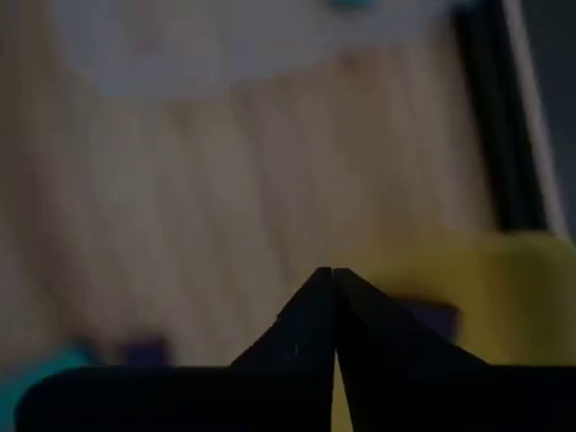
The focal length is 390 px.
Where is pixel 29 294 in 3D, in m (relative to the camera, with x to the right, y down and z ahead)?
(-0.149, 0.045, 0.225)

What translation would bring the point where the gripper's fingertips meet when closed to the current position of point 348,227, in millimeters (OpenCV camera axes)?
(23, -12, 117)

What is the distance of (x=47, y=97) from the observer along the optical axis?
0.220m

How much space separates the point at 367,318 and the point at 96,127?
205 millimetres

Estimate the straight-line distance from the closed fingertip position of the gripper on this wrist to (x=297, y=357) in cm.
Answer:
5.1

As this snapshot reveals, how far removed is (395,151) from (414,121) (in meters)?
0.021

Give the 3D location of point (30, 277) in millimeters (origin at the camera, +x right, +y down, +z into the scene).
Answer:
(-148, 36, 225)

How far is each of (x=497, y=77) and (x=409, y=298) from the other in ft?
0.444

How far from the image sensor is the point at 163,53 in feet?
0.722

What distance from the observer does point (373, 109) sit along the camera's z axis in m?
0.223

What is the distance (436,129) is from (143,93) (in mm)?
169

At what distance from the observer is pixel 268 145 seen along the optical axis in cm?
22.3

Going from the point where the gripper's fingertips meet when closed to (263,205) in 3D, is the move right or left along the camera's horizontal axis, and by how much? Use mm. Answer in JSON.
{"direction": "left", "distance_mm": 27}

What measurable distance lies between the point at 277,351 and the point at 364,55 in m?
0.201

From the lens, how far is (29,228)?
0.223 metres

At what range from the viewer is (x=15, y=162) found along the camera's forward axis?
8.72 inches

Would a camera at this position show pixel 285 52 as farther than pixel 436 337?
Yes

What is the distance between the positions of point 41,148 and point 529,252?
28.8 cm

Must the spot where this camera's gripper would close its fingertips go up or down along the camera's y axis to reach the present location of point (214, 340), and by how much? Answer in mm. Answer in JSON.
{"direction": "down", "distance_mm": 54}

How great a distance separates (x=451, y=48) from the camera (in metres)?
0.221

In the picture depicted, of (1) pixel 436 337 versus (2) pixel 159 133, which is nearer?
(1) pixel 436 337

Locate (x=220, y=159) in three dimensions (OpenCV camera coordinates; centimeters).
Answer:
(-3.9, -3.2, 22.3)

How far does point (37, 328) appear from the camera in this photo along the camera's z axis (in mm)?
226

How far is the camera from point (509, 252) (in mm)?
227
